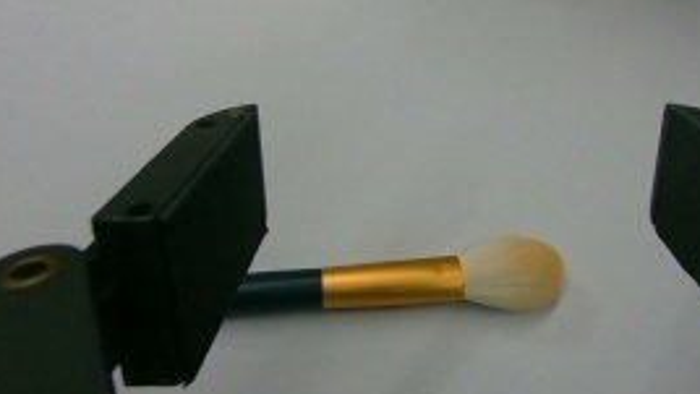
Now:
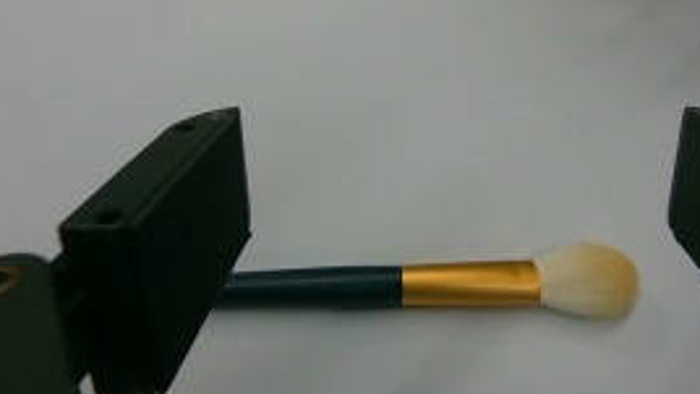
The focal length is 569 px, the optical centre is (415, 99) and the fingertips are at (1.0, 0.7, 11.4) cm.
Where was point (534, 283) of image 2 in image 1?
[457, 279]
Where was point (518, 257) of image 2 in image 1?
[444, 253]
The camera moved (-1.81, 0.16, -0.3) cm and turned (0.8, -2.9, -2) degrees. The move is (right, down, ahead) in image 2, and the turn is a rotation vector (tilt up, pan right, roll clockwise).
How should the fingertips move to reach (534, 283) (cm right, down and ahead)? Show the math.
Same point in image 1: (457, 279)
Lens distortion: small
Corrected for the turn = (457, 279) rotated by (-0.8, 2.9, 2) degrees = (480, 291)
Shift in x = 480 - 534 = -54 px
Pixels from centre = 480 - 415 = 65 px
Depth = (focal length · move right - pixels from centre · move ahead) / shift = (569 · (-1.81) - 65 · (-0.3)) / (-54) = (-1029.89 - (-19.5)) / (-54) = -1010.39 / (-54) = 18.7 cm
Right of the camera = (x - centre x) · depth / focal length = (534 - 415) · 18.7 / 569 = 3.9 cm
Down from the camera = (y - centre y) · depth / focal length = (283 - 99) · 18.7 / 569 = 6.0 cm
Offset = (right, down, depth) - fingertips = (3.9, 6.0, 18.7) - (1.0, 0.7, 11.4) = (2.9, 5.3, 7.3) cm
Between the fingers? no
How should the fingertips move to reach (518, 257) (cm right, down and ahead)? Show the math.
Same point in image 1: (444, 253)
Lens distortion: small
Corrected for the turn = (444, 253) rotated by (-0.8, 2.9, 2) degrees = (468, 264)
Shift in x = 468 - 518 = -50 px
Pixels from centre = 468 - 415 = 53 px
Depth = (focal length · move right - pixels from centre · move ahead) / shift = (569 · (-1.81) - 53 · (-0.3)) / (-50) = (-1029.89 - (-15.9)) / (-50) = -1013.99 / (-50) = 20.3 cm
Right of the camera = (x - centre x) · depth / focal length = (518 - 415) · 20.3 / 569 = 3.7 cm
Down from the camera = (y - centre y) · depth / focal length = (257 - 99) · 20.3 / 569 = 5.6 cm
Offset = (right, down, depth) - fingertips = (3.7, 5.6, 20.3) - (1.0, 0.7, 11.4) = (2.7, 4.9, 8.9) cm
Between the fingers? no
